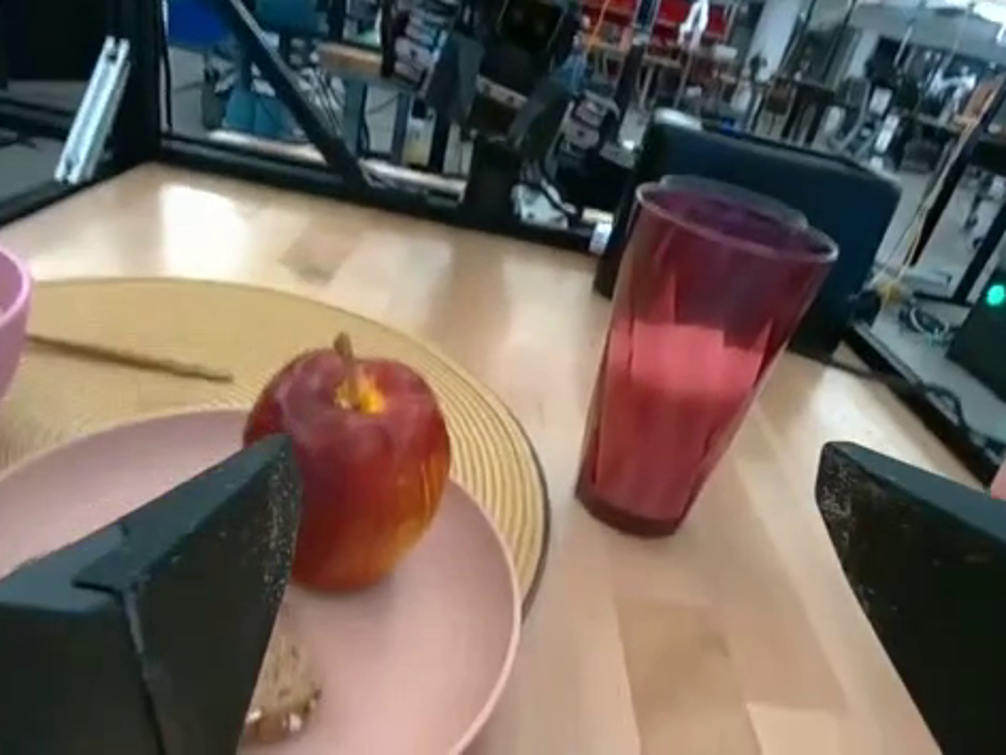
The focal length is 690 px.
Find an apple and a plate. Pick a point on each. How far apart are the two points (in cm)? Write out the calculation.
Apple: pixel (350, 404), depth ≈ 24.2 cm
Plate: pixel (412, 640), depth ≈ 25.6 cm
Difference in the image plane ≈ 9.1 cm
Depth difference = 25.6 - 24.2 = 1.4 cm
Distance = √(difference in the image plane² + depth difference²) = √(9.1² + 1.4²) = 9.2 cm
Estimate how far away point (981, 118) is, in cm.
356.2
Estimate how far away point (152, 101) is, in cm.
68.2
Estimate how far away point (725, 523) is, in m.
0.379
